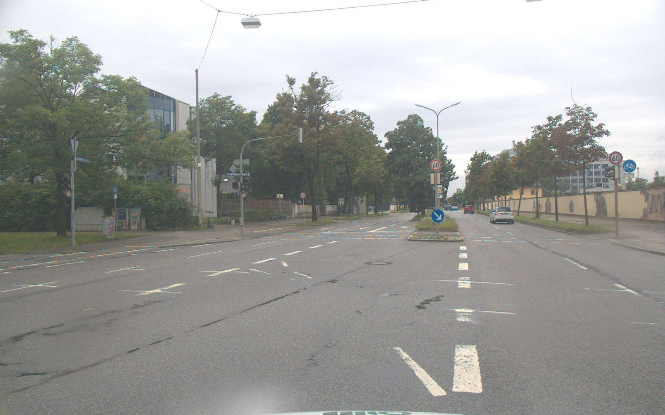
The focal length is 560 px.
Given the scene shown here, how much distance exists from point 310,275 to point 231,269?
3.05 meters

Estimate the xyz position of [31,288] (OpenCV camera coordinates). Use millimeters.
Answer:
(-6612, 1734, 12057)

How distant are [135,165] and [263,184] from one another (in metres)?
34.7

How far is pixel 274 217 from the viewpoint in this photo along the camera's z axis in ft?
198

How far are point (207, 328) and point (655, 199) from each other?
124 ft

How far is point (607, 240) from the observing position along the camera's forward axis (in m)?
24.7

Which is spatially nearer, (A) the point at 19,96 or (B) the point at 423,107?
(A) the point at 19,96

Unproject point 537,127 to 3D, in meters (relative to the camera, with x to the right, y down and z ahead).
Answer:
(14.21, -5.24, 39.91)

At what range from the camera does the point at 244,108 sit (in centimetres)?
5079

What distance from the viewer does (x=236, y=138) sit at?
51.3 metres

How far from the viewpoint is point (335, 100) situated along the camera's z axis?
51.9 m

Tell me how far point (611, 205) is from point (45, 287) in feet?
149

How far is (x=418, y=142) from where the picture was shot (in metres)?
60.9

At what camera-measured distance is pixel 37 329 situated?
750cm

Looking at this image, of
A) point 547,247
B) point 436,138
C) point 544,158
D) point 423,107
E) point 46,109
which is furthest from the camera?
point 436,138

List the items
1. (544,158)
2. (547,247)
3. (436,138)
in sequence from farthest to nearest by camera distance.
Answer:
(436,138), (544,158), (547,247)

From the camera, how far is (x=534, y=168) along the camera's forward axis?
4717 centimetres

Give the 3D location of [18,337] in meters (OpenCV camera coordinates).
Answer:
(-3.98, 1.58, 6.96)

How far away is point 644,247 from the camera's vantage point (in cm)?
2011

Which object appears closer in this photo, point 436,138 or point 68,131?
point 68,131

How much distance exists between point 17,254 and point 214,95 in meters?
30.1

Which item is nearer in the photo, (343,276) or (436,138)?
(343,276)

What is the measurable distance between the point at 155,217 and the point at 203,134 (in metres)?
11.9
